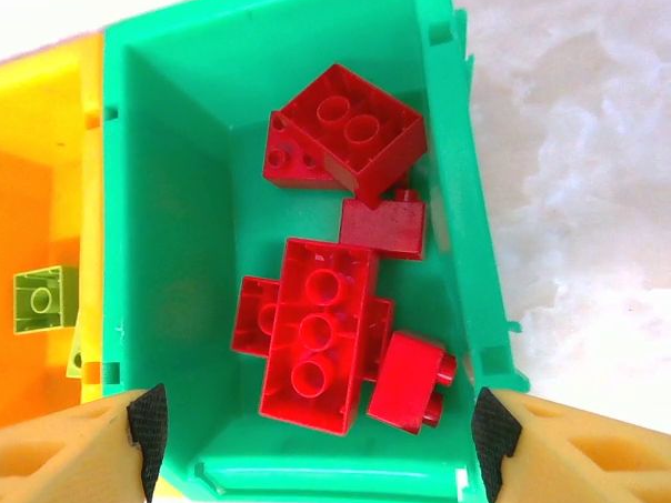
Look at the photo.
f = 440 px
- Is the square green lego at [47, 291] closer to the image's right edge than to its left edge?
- No
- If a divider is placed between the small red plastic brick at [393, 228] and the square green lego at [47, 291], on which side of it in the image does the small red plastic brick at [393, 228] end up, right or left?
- Right
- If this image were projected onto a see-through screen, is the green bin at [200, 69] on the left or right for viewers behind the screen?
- Right
